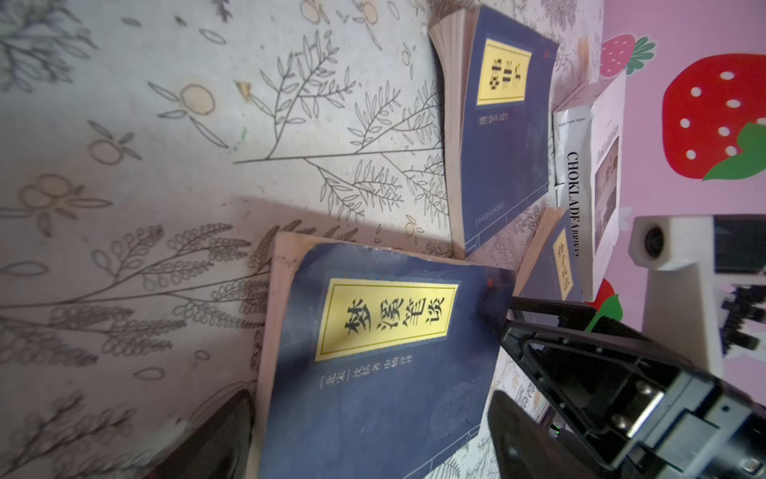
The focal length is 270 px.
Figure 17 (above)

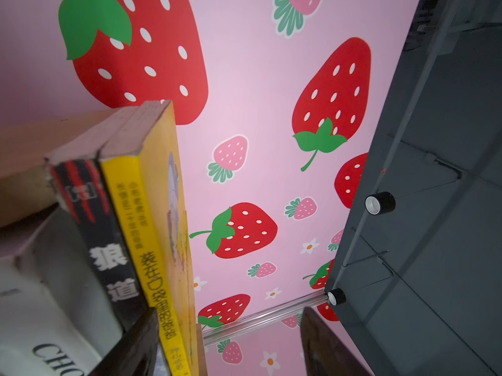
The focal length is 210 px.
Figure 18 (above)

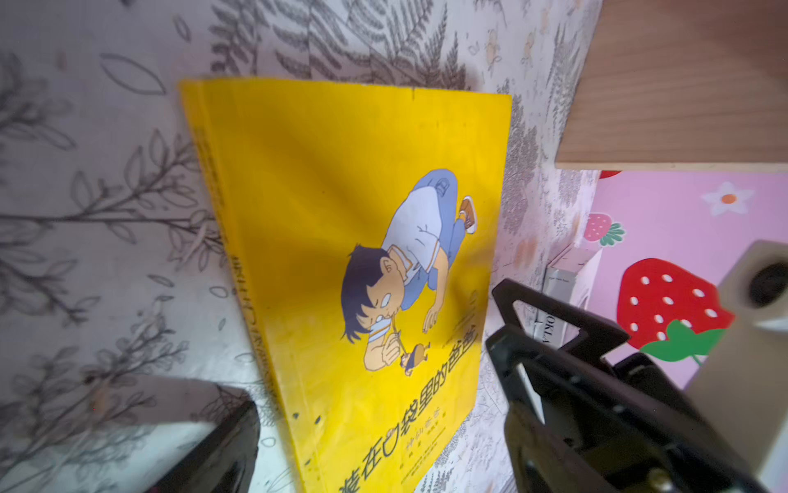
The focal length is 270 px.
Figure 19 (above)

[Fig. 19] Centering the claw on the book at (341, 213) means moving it 13 millimetres left and 59 millimetres up.
